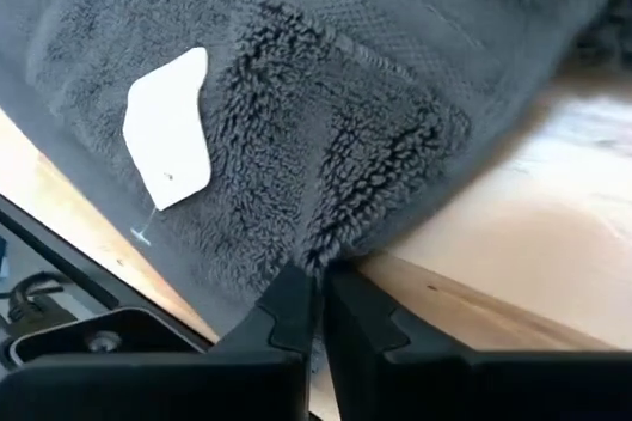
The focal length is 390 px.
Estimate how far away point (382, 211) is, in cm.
9.7
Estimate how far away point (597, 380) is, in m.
0.035
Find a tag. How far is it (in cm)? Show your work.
Position in the image: (170, 128)
Endpoints: (164, 64), (167, 206)
Size in pixels = sqrt((167 - 164)^2 + (206 - 64)^2) = 142 px
Physical size: about 5.1 cm
Distance = focal length * physical size / size in pixels = 390 * 5.1 / 142 = 14.0 cm
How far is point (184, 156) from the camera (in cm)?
13.4
